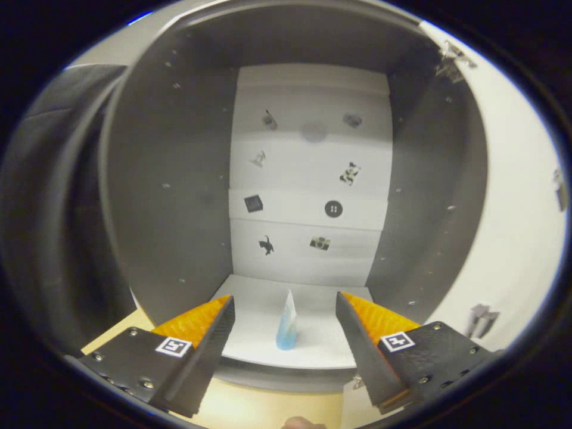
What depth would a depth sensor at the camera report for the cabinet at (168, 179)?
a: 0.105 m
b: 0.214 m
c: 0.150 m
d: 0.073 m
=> b
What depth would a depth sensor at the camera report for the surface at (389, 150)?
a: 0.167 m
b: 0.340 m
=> b
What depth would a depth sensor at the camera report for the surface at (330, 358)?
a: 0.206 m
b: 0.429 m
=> a
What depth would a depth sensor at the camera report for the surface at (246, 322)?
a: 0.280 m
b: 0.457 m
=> a
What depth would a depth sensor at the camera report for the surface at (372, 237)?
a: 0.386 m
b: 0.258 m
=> a
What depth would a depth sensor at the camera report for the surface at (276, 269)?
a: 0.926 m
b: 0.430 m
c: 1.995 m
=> b
